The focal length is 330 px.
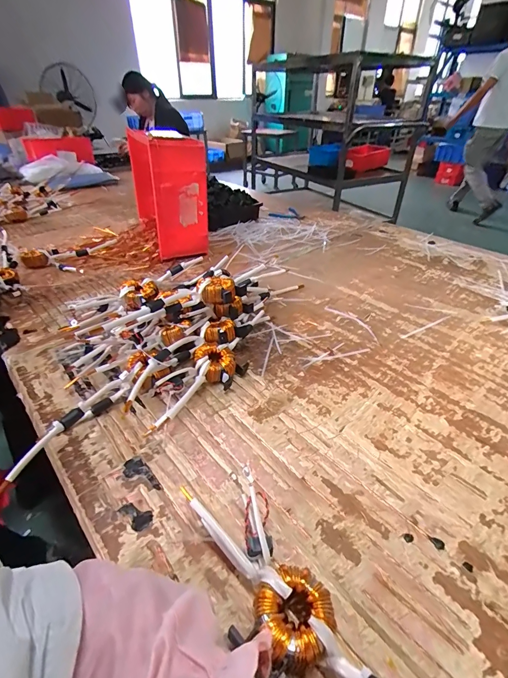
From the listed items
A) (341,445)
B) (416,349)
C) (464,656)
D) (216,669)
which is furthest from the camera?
(416,349)

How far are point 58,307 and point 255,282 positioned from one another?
435 mm

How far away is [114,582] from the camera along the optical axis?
278 mm

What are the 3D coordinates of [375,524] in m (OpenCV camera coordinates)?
(0.140, 0.213, 0.379)

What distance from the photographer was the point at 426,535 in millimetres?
370

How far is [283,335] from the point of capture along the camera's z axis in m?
0.66

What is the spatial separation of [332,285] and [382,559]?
1.929 feet

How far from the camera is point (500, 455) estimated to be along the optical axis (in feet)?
1.47

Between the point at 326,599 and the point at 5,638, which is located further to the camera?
the point at 326,599

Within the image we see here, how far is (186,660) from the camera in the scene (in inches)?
9.62

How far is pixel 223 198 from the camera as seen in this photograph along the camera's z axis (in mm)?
1105

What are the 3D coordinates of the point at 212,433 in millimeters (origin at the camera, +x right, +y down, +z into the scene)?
(-60, 135, 473)

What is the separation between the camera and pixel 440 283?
823 mm

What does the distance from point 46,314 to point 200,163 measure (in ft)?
1.65

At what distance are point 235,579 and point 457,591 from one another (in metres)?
0.22

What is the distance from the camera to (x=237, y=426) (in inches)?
18.98

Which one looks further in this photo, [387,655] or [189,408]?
[189,408]

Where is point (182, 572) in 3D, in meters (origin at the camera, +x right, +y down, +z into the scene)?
(-0.073, 0.240, 0.338)

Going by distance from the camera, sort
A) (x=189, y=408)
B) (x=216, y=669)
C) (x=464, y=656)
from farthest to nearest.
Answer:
(x=189, y=408), (x=464, y=656), (x=216, y=669)

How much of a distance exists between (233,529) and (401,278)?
2.376 feet

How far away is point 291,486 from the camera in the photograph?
1.355 feet

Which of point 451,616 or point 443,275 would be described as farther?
point 443,275

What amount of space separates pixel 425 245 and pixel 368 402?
70.6 centimetres
